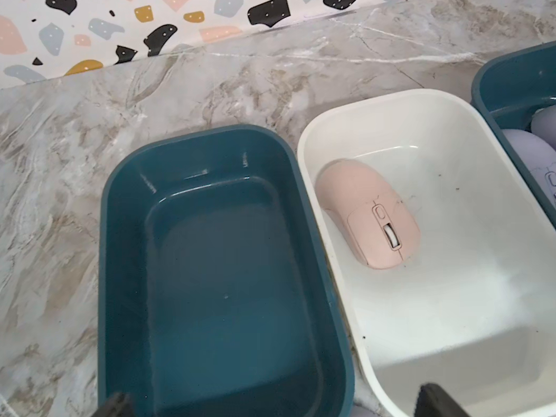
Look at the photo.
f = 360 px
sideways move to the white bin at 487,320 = Right by 0.180 m
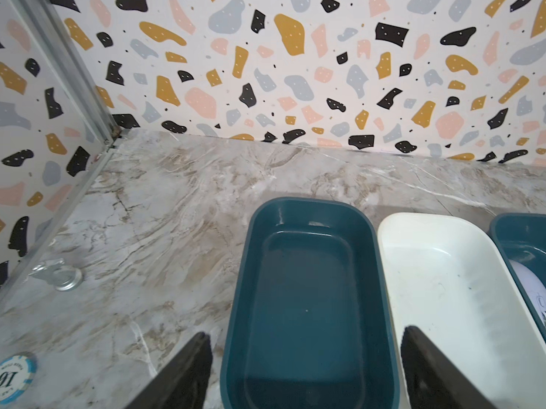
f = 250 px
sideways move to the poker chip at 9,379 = Left by 0.297 m
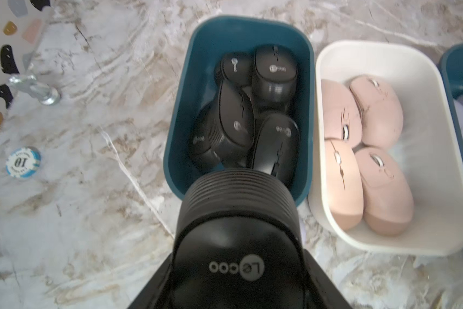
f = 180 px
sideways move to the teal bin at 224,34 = Left by 0.013 m
